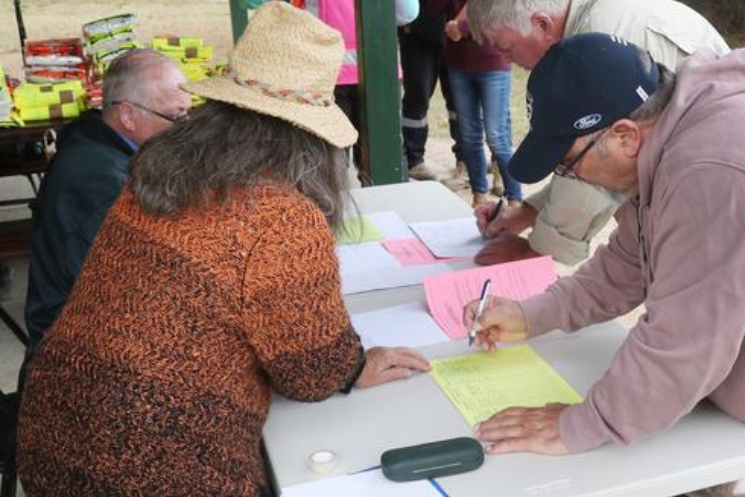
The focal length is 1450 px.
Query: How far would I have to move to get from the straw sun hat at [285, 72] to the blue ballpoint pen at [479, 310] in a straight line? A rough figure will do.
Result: ~2 feet
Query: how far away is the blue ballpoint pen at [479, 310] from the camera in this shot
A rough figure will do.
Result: ~10 feet
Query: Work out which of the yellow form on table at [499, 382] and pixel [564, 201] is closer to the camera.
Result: the yellow form on table at [499, 382]
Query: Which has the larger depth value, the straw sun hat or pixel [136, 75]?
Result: pixel [136, 75]
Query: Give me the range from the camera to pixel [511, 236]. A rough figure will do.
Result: ~11 feet
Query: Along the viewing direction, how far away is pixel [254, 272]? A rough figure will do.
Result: ~8 feet
